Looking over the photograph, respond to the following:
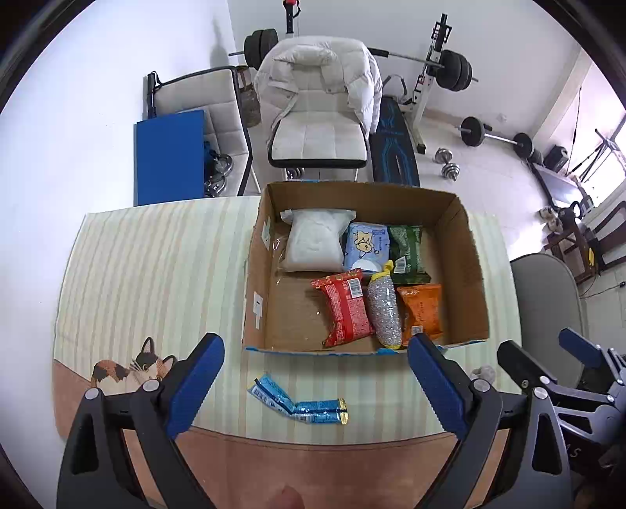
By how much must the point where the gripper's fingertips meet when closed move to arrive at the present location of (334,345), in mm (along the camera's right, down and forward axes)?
(31, 88, 225)

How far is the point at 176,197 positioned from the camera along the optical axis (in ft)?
2.58

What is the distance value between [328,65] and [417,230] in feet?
3.24

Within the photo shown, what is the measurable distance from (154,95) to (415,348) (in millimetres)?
1168

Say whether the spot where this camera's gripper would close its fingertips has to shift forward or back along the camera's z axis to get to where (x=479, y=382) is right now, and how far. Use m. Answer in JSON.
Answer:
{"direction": "back", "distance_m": 0.065}

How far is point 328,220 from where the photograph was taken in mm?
388

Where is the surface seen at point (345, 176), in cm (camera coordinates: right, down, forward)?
(17.9, -51.9, 130.5)

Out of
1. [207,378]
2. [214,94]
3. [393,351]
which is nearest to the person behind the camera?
[207,378]

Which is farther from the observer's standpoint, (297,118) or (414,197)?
(297,118)

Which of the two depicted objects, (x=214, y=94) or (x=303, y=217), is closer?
(x=303, y=217)

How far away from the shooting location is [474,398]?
0.06m

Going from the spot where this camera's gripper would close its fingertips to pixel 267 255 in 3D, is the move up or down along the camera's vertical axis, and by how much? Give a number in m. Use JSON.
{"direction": "up", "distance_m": 0.053}

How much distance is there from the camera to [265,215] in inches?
14.71

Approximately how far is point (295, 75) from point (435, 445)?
142.2cm

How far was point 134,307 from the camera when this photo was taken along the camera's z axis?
1.284 feet

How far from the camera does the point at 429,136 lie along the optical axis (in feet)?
5.48

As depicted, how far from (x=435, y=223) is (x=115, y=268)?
2.375ft

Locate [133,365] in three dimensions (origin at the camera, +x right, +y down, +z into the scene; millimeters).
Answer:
(-363, 199, 346)

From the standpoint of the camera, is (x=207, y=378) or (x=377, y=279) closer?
(x=207, y=378)

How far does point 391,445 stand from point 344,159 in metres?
1.00

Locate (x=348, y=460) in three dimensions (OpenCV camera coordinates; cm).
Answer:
(5.6, 32.2, 29.9)

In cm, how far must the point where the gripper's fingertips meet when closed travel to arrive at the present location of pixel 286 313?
26.4

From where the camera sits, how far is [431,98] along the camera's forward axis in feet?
5.23

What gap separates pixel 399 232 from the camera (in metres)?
0.41

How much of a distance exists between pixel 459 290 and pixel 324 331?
0.24 metres

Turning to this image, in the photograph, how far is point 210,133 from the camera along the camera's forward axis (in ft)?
2.80

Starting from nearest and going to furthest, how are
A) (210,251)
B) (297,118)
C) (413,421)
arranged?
(413,421) → (210,251) → (297,118)
